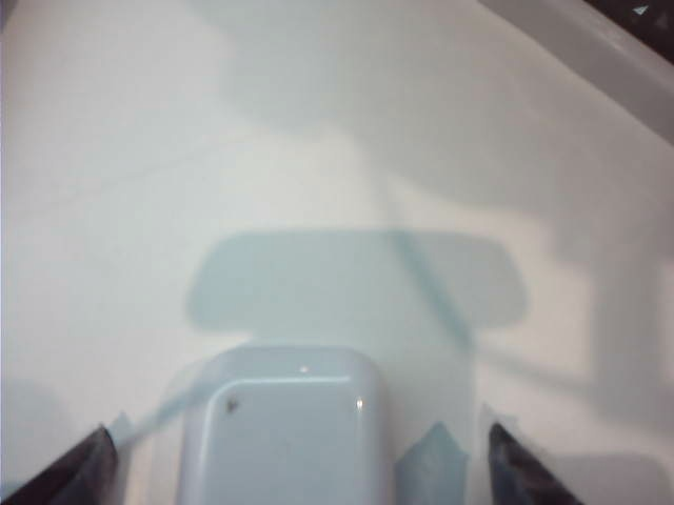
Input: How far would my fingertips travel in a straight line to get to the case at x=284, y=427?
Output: 0.4 cm.
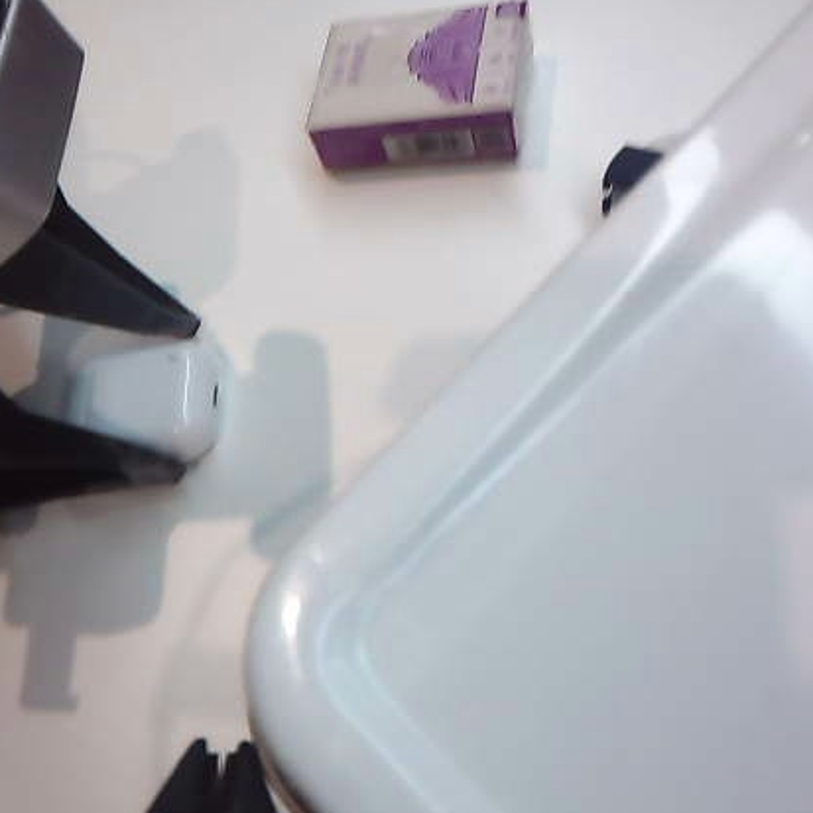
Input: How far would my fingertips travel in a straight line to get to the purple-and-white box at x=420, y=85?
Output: 27.4 cm.
